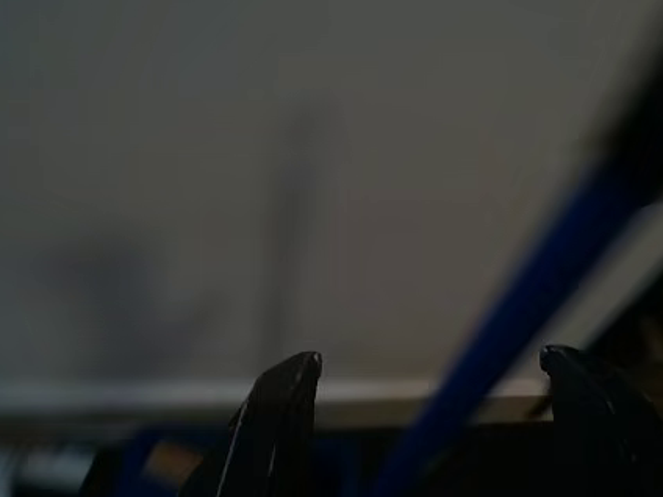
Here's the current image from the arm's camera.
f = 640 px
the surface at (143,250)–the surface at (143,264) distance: 17 millimeters
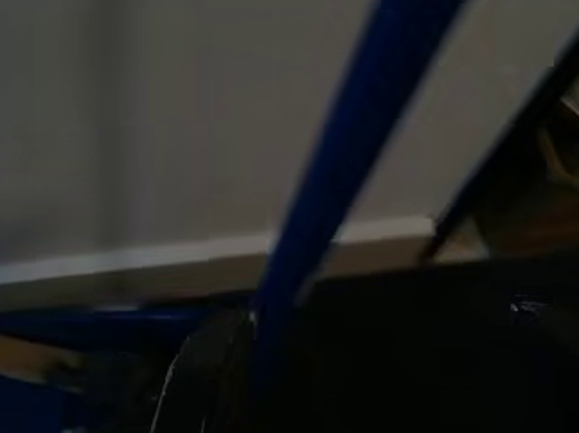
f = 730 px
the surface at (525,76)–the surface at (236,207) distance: 261 millimeters
